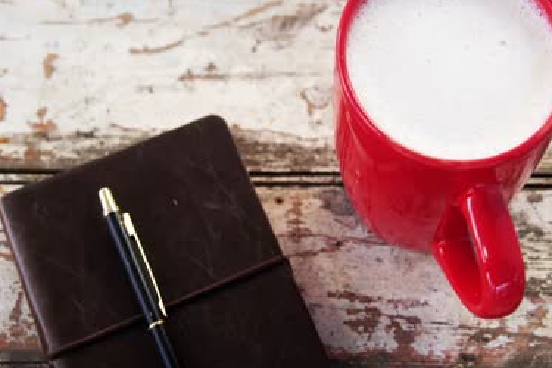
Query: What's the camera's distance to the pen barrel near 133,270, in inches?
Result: 17.2 in
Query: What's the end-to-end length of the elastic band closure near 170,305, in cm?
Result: 9.5 cm
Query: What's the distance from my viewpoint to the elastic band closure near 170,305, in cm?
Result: 43.7 cm
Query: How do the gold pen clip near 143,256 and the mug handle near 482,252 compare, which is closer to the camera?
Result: The mug handle
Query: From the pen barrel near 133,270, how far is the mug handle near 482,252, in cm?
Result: 13.2 cm
